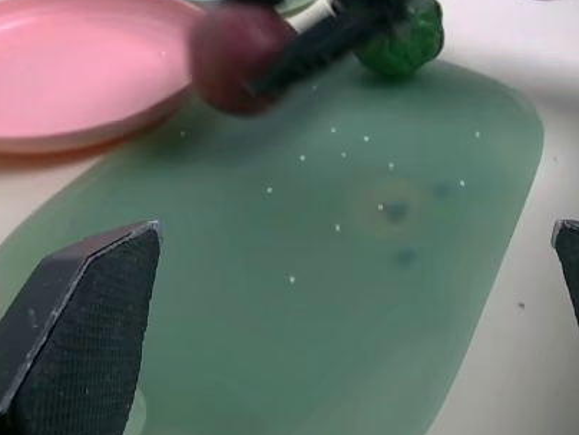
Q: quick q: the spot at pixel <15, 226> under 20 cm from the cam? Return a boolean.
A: false
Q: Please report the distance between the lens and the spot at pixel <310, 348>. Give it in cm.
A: 22.5 cm
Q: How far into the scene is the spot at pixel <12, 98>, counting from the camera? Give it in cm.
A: 34.8 cm
